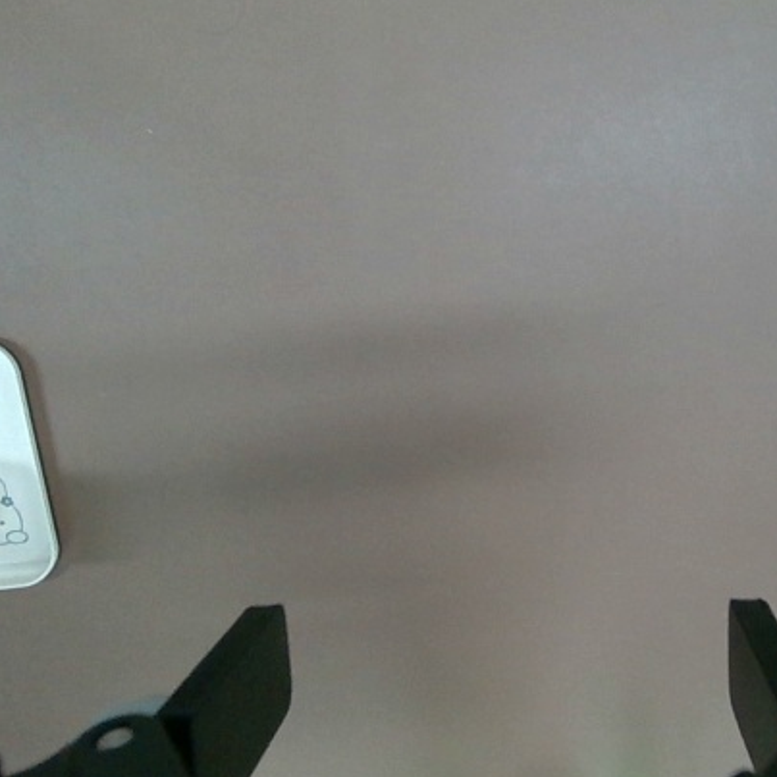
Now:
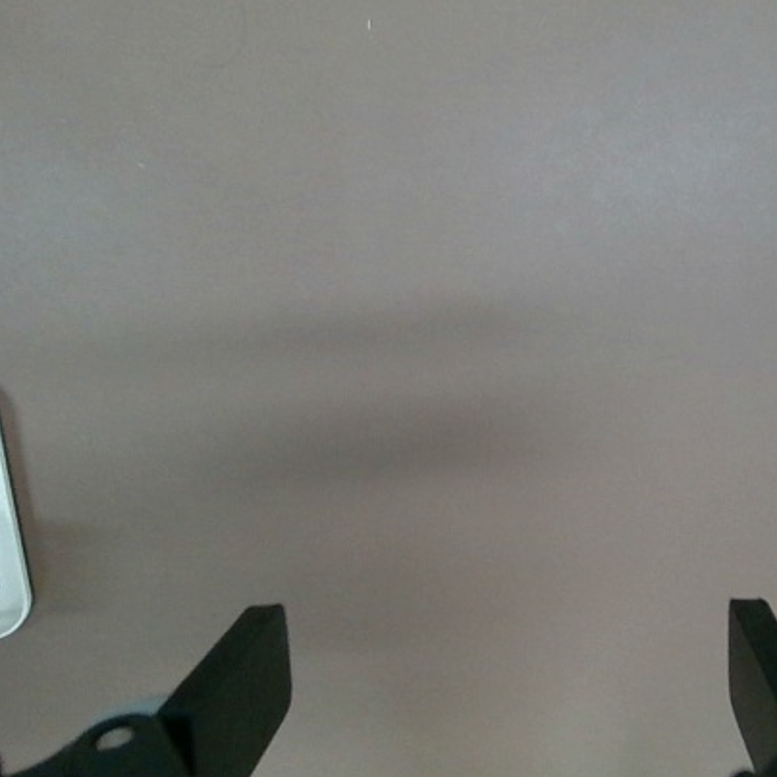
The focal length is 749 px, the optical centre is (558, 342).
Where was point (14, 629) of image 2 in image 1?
[42, 578]
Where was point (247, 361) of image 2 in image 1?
[256, 318]
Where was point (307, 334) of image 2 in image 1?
[312, 291]
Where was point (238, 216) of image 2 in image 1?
[243, 179]
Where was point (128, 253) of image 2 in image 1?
[140, 217]
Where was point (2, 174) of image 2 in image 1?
[20, 143]
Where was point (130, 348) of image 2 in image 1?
[144, 307]
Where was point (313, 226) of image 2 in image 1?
[315, 186]
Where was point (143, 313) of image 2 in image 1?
[156, 274]
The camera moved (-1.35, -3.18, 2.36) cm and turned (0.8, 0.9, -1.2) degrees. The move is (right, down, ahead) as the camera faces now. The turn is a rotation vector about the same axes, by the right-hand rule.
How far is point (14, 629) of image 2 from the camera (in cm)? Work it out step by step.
Match in image 1: (42, 578)
Lens distortion: small
Without the rotation = (42, 578) rotated by (-0.8, -0.9, 1.2) degrees = (17, 581)
Shift in y = 581 − 629 = -48 px
Pixels from centre = 581 − 342 = 239 px
Depth = (focal length × move down − pixels from centre × move ahead) / shift = (749 × (-3.18) − 239 × 2.36) / (-48) = (-2381.82 − 564.04) / (-48) = -2945.86 / (-48) = 61.4 cm
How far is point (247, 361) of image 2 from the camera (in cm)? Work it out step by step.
Match in image 1: (256, 318)
Lens distortion: small
Without the rotation = (256, 318) rotated by (-0.8, -0.9, 1.2) degrees = (243, 322)
Shift in y = 322 − 361 = -39 px
Pixels from centre = 322 − 342 = -20 px
Depth = (focal length × move down − pixels from centre × move ahead) / shift = (749 × (-3.18) − (-20) × 2.36) / (-39) = (-2381.82 − (-47.2)) / (-39) = -2334.62 / (-39) = 59.9 cm
